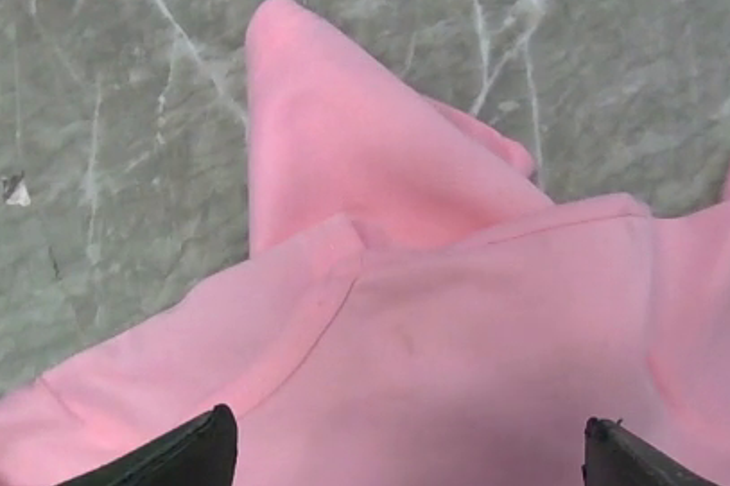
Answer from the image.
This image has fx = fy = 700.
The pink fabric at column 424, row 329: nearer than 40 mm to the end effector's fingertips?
Nope
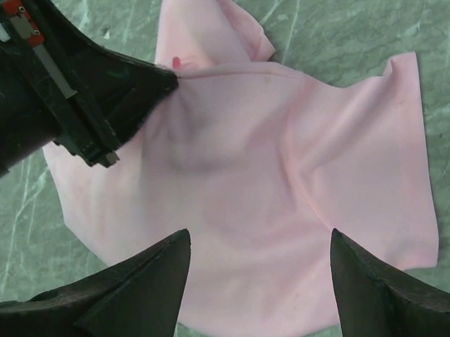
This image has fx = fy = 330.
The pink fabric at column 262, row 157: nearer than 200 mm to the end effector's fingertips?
Yep
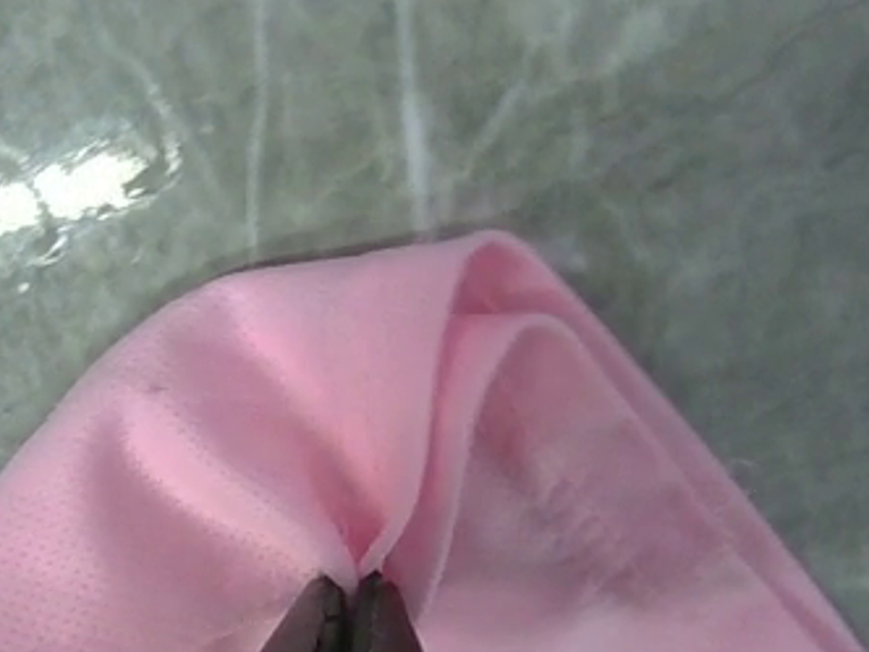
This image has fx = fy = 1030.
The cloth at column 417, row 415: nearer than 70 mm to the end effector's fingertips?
Yep
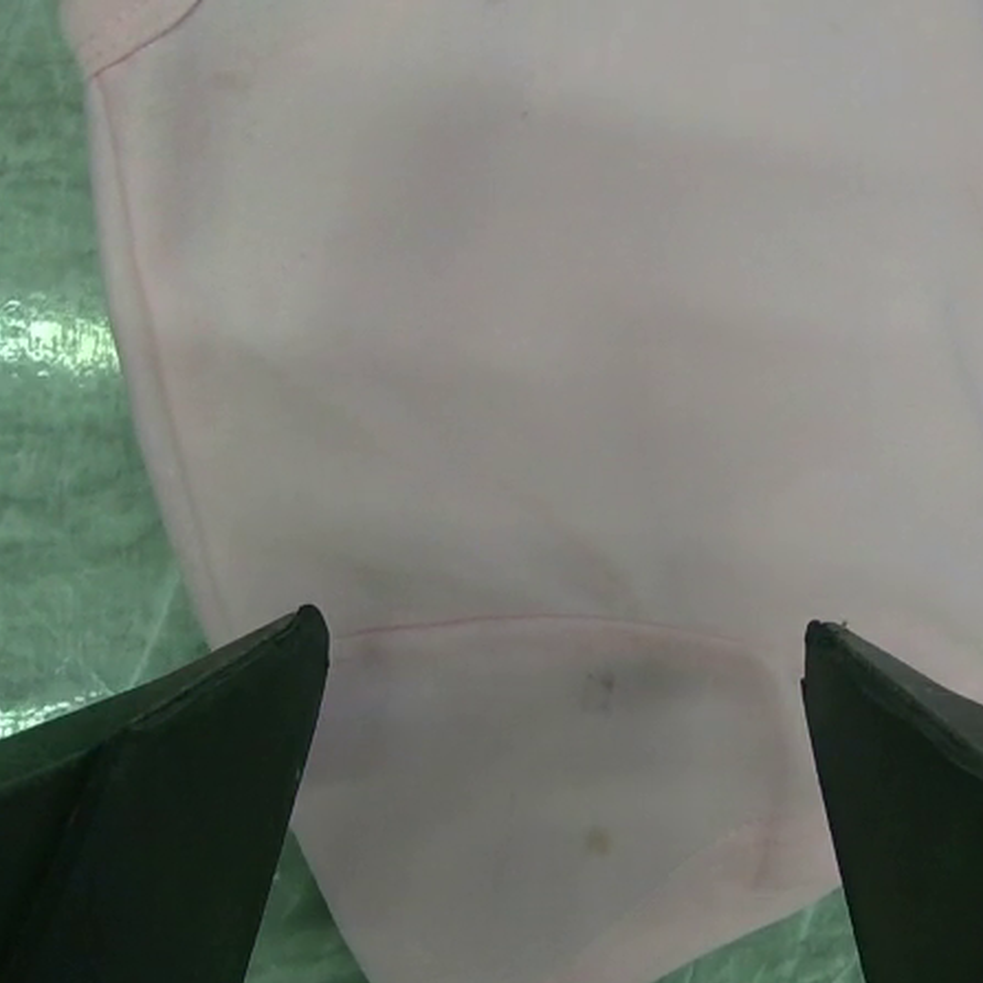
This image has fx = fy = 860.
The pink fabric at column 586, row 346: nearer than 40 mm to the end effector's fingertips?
Nope
